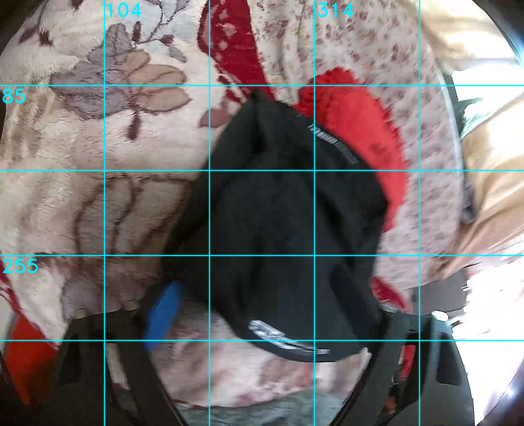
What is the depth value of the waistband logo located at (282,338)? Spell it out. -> One hundred fifty-three millimetres
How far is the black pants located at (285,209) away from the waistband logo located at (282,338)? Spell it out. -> One hundred fifteen millimetres
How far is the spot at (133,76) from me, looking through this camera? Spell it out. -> One hundred fifteen millimetres
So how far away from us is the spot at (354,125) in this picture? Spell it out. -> Three hundred twenty-eight millimetres
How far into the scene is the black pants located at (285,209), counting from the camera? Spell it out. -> One hundred seventy-nine millimetres
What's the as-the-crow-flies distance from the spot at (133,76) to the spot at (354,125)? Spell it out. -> Three hundred sixty-two millimetres
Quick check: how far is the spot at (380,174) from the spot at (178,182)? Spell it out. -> Three hundred ninety-nine millimetres
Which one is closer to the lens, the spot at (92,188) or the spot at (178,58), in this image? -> The spot at (92,188)
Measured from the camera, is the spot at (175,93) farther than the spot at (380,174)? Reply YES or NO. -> NO
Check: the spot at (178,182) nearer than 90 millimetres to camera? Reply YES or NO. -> NO
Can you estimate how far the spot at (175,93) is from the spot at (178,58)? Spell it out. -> Seventy-one millimetres
